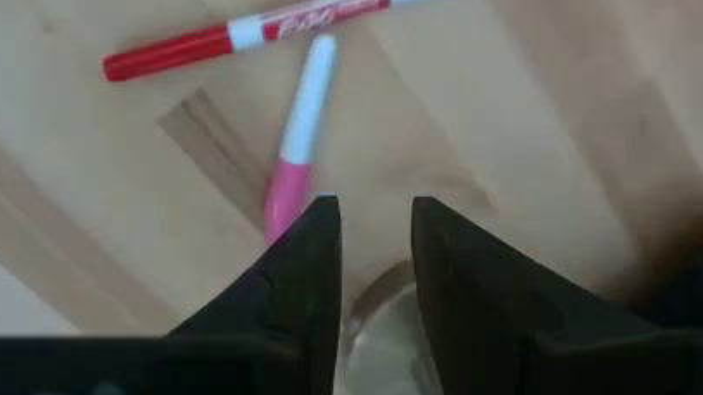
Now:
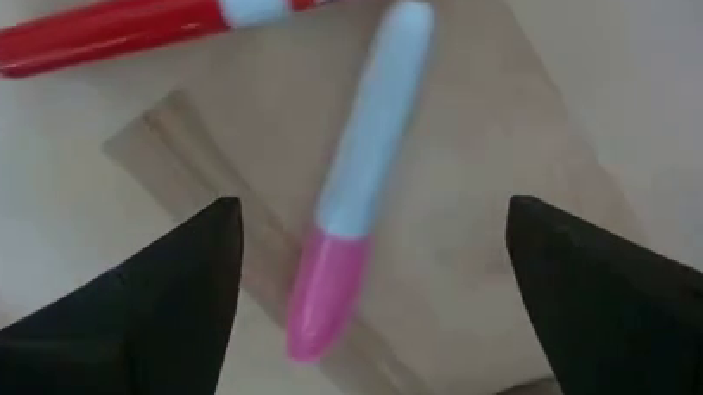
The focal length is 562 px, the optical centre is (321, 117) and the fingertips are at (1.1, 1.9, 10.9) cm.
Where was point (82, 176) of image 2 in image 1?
[144, 139]
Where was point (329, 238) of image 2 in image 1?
[287, 165]
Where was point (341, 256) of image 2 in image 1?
[294, 174]
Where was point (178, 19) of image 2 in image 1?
[209, 48]
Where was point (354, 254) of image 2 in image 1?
[302, 173]
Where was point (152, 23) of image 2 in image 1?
[194, 50]
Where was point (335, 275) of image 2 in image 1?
[292, 185]
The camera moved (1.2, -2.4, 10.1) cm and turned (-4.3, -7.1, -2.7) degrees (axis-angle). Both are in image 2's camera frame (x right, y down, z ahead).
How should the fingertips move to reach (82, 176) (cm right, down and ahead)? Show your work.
Same point in image 1: (144, 139)
Lens distortion: small
Corrected for the turn = (144, 139) rotated by (4.3, 7.1, 2.7) degrees = (218, 90)
Shift in x = 218 − 82 = 136 px
Pixels from centre = 218 − 321 = -103 px
Depth = (focal length × move right − pixels from centre × move ahead) ÷ shift = (562 × 1.2 − (-103) × 10.1) ÷ 136 = (674.4 − (-1040.3)) ÷ 136 = 1714.7 ÷ 136 = 12.6 cm
Right of the camera = (x − centre x) × depth ÷ focal length = (82 − 321) × 12.6 ÷ 562 = -5.4 cm
Down from the camera = (y − centre y) × depth ÷ focal length = (176 − 117) × 12.6 ÷ 562 = 1.3 cm
From the fingertips = (right, down, depth) − fingertips = (-5.4, 1.3, 12.6) − (1.1, 1.9, 10.9) = (-6.5, -0.6, 1.7) cm
Would the fingertips close on that exact spot? no
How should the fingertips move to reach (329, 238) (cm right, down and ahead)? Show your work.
Same point in image 1: (287, 165)
Lens distortion: small
Corrected for the turn = (287, 165) rotated by (4.3, 7.1, 2.7) degrees = (356, 123)
Shift in y = 123 − 238 = -115 px
Pixels from centre = 123 − 117 = 6 px
Depth = (focal length × move down − pixels from centre × move ahead) ÷ shift = (562 × (-2.4) − 6 × 10.1) ÷ (-115) = (-1348.8 − 60.6) ÷ (-115) = -1409.4 ÷ (-115) = 12.3 cm
Right of the camera = (x − centre x) × depth ÷ focal length = (329 − 321) × 12.3 ÷ 562 = 0.2 cm
Down from the camera = (y − centre y) × depth ÷ focal length = (238 − 117) × 12.3 ÷ 562 = 2.6 cm
From the fingertips = (right, down, depth) − fingertips = (0.2, 2.6, 12.3) − (1.1, 1.9, 10.9) = (-0.9, 0.7, 1.4) cm
Would the fingertips close on that exact spot? maybe
